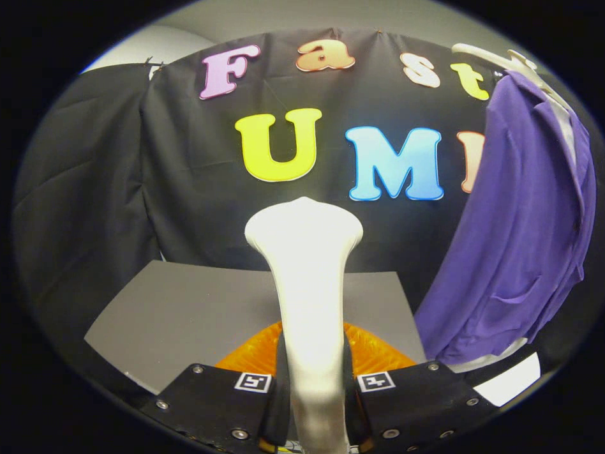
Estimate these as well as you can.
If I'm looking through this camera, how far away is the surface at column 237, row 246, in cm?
82.3 cm.
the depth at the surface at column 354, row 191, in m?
0.728 m.
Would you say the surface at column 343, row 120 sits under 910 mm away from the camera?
Yes.
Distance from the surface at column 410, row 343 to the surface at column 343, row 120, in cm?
74.5 cm.
